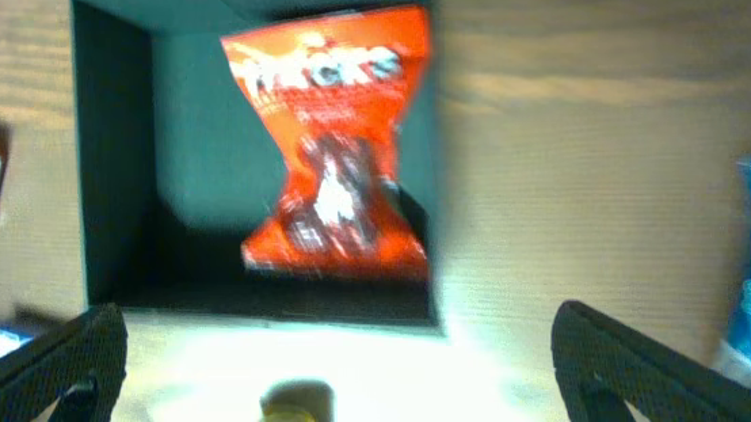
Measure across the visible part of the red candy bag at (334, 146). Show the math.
True size ≈ 14.9 cm
Edges: (323, 18), (347, 275)
Size in the image = √((347 - 323)² + (275 - 18)²) = 258 px
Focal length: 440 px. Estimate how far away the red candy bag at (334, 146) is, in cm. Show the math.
Distance from the camera = focal length · true size / size in the image = 440 · 14.9 / 258 = 25.4 cm
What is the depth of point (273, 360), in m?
0.311
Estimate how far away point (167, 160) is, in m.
0.310
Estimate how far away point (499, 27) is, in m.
0.273
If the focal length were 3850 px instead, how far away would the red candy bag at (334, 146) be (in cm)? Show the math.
Distance from the camera = focal length · true size / size in the image = 3850 · 14.9 / 258 = 222.3 cm
